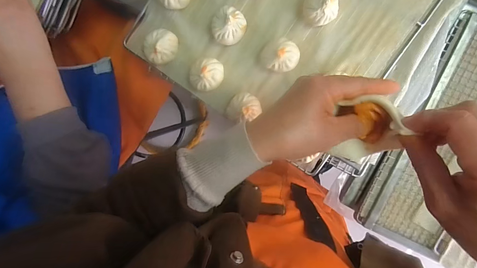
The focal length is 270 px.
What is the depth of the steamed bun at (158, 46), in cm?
43.5
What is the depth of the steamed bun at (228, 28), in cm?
42.4
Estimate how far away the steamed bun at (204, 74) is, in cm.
43.4
